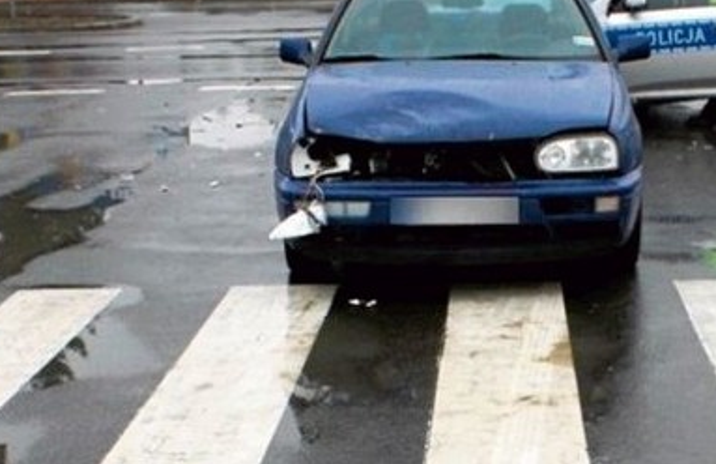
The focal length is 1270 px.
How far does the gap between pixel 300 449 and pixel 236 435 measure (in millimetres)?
272

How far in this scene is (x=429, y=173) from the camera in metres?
5.90

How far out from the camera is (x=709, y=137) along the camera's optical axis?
10.9 m

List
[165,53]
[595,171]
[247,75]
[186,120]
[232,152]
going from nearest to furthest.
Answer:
[595,171] → [232,152] → [186,120] → [247,75] → [165,53]

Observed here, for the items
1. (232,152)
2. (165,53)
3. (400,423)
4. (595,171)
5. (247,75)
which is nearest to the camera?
(400,423)

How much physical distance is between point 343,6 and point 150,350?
2829 millimetres

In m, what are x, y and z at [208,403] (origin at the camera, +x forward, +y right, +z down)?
(4.94, -0.57, 0.65)

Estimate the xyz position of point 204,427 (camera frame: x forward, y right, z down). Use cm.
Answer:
(470, -56, 71)

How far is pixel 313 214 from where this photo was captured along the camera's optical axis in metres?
6.01

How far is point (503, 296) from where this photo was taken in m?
6.22

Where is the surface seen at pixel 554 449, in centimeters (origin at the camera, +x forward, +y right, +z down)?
(437, 67, 75)

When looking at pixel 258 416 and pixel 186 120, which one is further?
pixel 186 120

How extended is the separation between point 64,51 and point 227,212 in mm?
13541

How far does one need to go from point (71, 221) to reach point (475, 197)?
11.1 feet

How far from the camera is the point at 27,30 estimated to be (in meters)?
25.8

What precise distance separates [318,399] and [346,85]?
2.07m

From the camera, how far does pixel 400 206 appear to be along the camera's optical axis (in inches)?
231

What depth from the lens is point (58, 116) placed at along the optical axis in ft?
43.2

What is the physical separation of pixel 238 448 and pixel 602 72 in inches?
126

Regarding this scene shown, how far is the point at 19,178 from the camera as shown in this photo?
974cm

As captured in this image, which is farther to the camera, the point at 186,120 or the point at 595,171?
the point at 186,120

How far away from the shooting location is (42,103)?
14.3m

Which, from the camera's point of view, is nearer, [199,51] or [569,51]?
[569,51]
